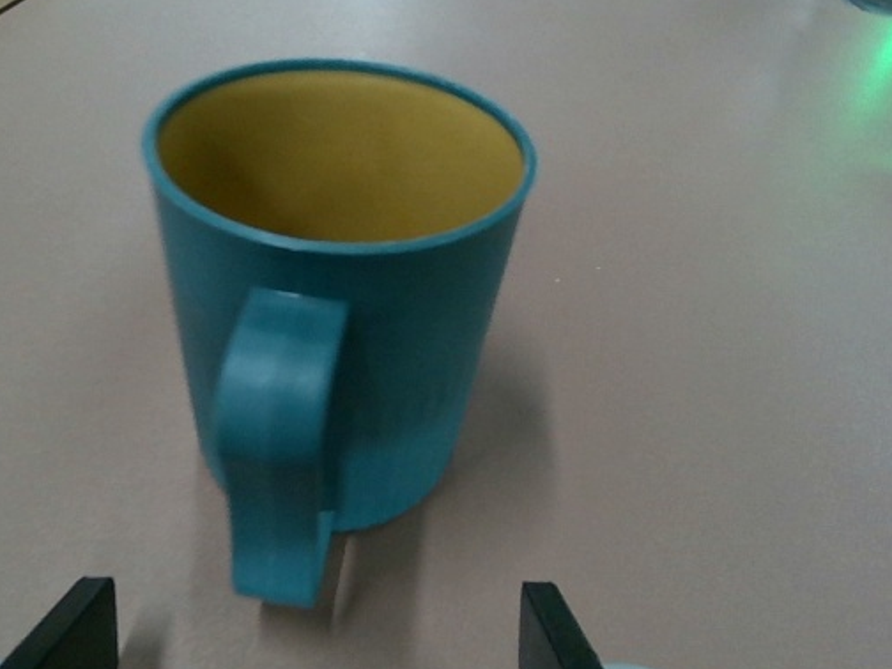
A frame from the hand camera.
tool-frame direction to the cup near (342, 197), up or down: up
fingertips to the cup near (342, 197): 0.099 meters
